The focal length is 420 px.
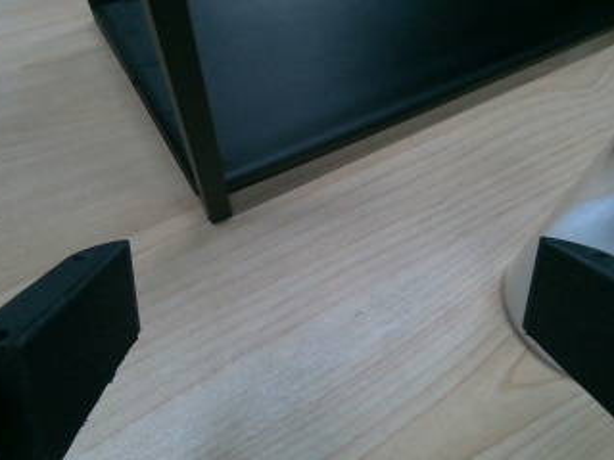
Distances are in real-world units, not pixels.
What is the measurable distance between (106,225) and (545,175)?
17.2cm

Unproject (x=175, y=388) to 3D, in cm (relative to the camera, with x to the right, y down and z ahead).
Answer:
(-3.8, 4.5, 11.7)

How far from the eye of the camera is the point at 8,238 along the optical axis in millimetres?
144

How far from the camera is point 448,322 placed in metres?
0.13

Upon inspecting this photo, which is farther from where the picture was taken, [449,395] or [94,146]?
[94,146]

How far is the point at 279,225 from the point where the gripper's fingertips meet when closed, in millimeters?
42

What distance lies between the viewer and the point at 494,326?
132 millimetres

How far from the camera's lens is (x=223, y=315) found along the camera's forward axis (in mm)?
131

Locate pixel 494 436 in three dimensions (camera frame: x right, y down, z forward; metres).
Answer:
(0.050, 0.055, 0.114)

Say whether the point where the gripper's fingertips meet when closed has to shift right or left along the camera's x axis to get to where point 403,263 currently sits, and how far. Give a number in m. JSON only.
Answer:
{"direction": "right", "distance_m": 0.029}

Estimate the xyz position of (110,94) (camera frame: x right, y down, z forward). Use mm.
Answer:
(-95, -65, 196)

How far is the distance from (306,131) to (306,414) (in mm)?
110

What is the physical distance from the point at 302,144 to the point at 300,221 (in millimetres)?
35

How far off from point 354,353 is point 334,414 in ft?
0.06

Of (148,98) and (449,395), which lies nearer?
(449,395)

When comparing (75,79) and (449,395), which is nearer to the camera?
(449,395)

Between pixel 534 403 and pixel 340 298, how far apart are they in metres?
0.06

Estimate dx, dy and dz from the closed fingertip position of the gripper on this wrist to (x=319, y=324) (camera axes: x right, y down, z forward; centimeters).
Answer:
(0.0, 2.2, 1.7)

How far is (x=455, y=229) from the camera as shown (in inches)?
6.06

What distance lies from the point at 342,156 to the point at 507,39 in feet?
0.40

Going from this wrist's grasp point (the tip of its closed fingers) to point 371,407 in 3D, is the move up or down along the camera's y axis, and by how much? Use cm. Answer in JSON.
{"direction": "down", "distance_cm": 4.2}

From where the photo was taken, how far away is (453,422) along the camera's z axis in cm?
11.5

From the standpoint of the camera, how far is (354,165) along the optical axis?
0.17 meters

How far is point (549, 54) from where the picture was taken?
218mm

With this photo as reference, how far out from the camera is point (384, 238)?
0.15 metres
